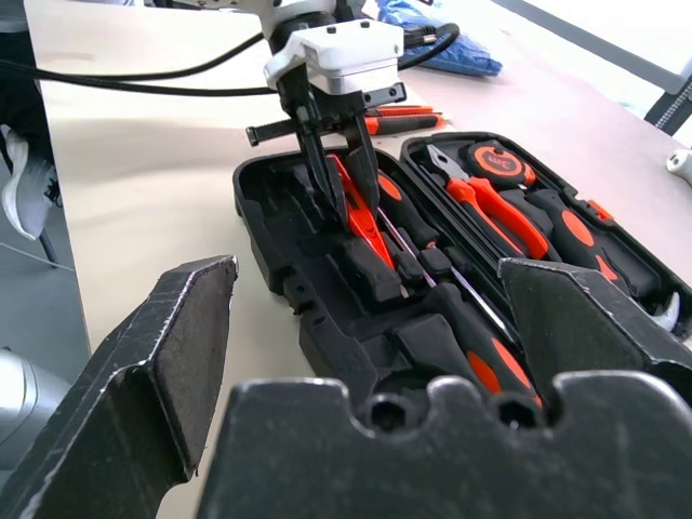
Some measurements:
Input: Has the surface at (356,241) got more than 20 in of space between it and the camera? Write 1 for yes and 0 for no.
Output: 0
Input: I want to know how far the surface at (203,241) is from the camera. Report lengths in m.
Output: 0.286 m
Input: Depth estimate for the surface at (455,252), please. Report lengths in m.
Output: 0.292 m
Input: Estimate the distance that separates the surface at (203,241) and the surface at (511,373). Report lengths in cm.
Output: 20.6 cm
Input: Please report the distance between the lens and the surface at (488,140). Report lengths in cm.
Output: 42.7 cm
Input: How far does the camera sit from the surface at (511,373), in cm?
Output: 22.9 cm
